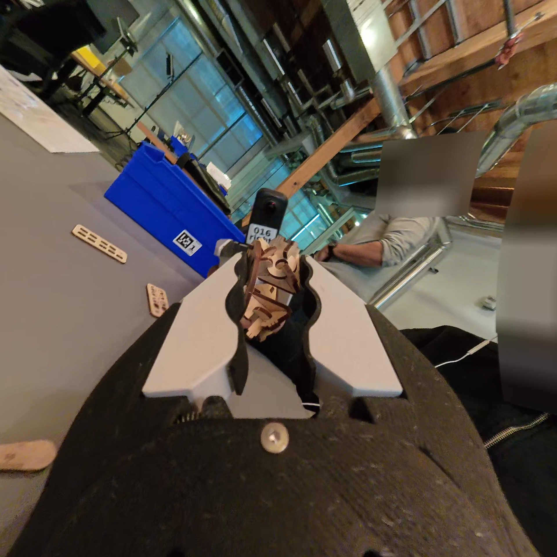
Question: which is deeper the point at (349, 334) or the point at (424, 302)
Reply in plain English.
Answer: I'd go with the point at (424, 302).

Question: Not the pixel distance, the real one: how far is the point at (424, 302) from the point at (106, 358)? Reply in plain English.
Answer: Best guess: 326.4 cm.

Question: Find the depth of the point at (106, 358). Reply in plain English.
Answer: Approximately 16.4 cm.

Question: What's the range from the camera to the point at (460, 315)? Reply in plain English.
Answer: Roughly 247.2 cm.

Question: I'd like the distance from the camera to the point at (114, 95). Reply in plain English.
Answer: Roughly 346.1 cm from the viewpoint.

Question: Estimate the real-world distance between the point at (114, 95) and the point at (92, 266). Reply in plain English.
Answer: I'd say 478.4 cm.

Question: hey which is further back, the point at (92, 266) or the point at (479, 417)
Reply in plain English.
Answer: The point at (479, 417) is the more distant one.

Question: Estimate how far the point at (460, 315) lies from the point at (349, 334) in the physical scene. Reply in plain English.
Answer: My estimate is 307.6 cm.

